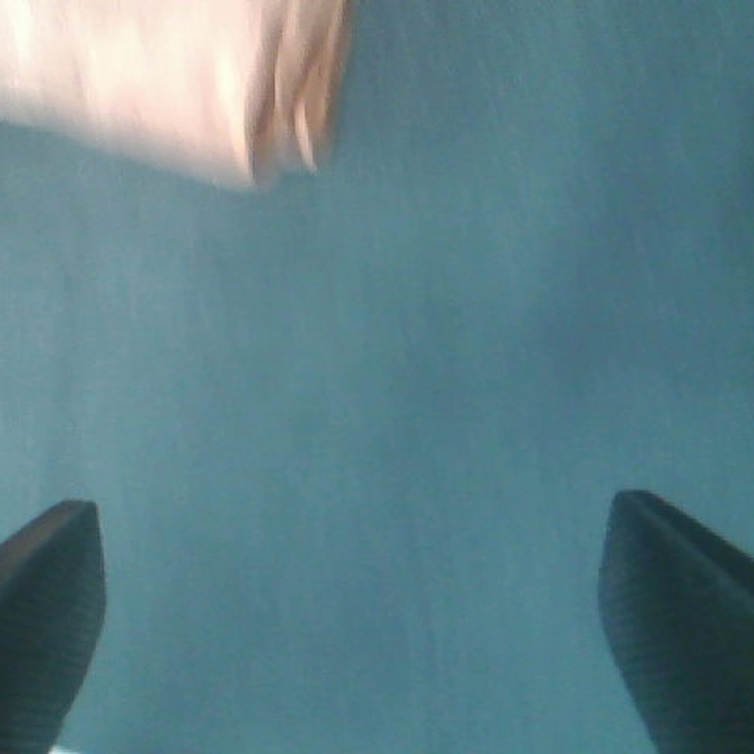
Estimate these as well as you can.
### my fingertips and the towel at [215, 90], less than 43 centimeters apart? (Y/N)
Y.

